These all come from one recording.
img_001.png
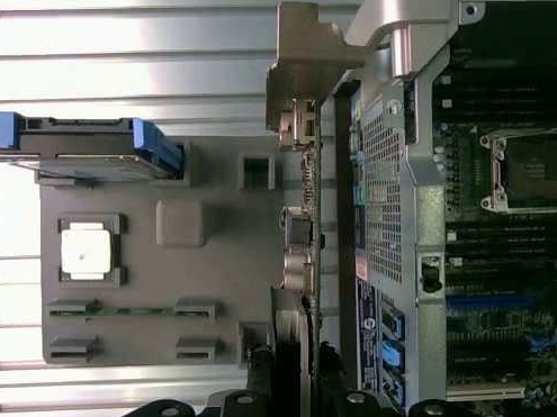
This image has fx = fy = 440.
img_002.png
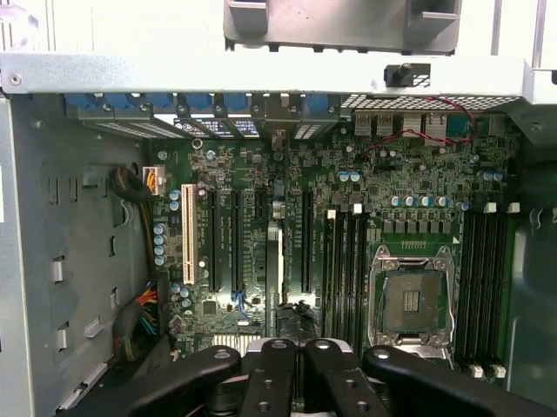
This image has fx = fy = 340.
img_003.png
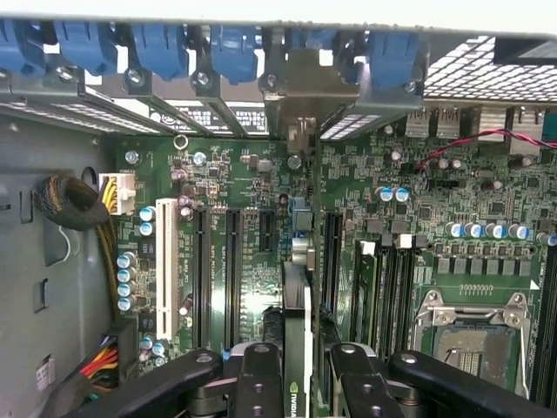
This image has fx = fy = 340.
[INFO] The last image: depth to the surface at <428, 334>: 0.221 m
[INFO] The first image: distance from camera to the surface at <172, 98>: 0.406 m
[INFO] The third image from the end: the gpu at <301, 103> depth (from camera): 0.145 m
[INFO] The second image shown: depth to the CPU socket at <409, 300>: 0.308 m
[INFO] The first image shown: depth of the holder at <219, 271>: 0.401 m
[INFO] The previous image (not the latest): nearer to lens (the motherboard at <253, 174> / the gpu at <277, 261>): the gpu
